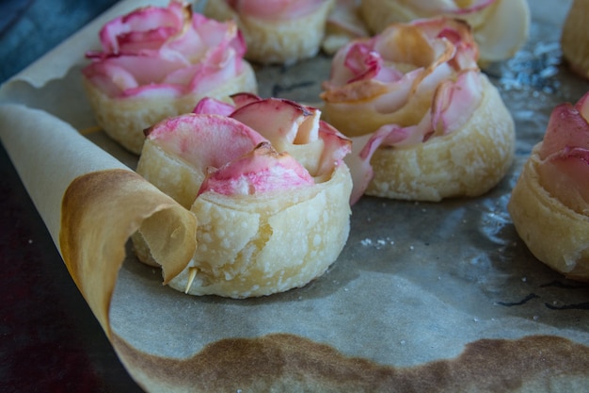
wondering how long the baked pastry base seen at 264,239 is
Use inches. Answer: It's about 2.8 inches long.
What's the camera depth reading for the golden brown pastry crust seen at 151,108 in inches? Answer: It's 17.3 inches away.
